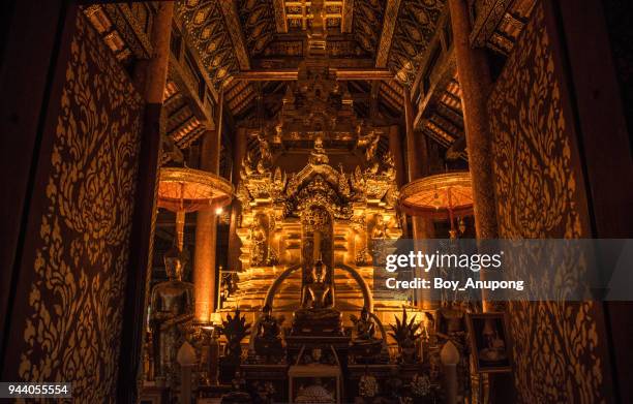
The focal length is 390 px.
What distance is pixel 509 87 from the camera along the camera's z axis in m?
2.57

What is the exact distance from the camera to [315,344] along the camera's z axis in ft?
15.2

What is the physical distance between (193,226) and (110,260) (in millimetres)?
15204

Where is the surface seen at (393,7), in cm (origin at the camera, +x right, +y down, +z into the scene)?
(198, -499, 1002)

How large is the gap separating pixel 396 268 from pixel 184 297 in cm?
548

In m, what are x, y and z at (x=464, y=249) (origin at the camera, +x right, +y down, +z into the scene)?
(3.02, 0.97, 7.95)

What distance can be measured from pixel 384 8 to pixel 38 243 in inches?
431

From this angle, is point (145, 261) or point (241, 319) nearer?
point (145, 261)

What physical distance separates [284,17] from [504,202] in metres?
11.4

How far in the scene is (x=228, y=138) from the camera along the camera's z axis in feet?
49.8

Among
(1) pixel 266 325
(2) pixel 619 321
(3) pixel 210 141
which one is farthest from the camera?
(3) pixel 210 141

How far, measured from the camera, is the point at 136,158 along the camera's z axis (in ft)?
9.39

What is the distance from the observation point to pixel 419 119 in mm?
10609

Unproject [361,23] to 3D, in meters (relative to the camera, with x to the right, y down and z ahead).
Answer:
(1.43, -5.67, 12.38)

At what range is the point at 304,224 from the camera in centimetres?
986

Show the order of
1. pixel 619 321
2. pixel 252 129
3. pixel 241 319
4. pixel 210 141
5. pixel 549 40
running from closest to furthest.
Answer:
pixel 619 321
pixel 549 40
pixel 241 319
pixel 210 141
pixel 252 129

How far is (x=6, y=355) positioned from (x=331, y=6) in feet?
41.3

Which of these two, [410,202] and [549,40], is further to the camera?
[410,202]

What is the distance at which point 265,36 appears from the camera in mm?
13062

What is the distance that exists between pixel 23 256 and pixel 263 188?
8.91m

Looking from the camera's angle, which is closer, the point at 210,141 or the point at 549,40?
the point at 549,40

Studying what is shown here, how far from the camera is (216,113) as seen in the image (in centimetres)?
1174

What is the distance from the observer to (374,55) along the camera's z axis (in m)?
12.9
